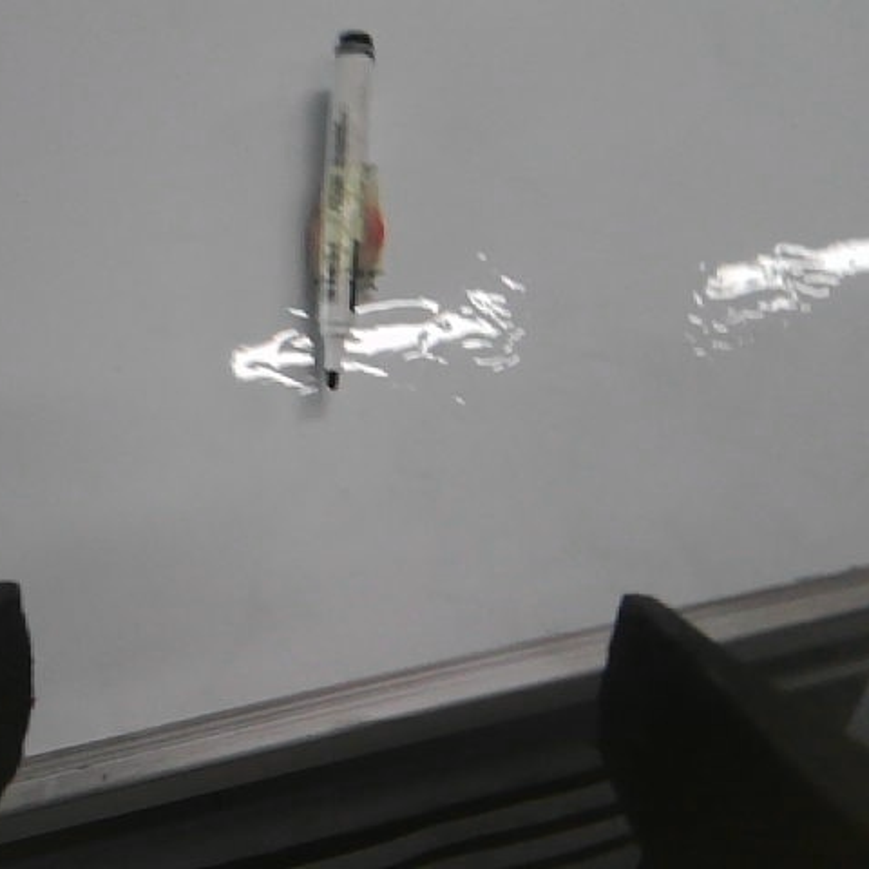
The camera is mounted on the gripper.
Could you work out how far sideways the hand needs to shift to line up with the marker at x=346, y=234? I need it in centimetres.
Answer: Right by 1.3 centimetres
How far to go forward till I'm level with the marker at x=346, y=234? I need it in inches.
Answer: Approx. 9.4 inches
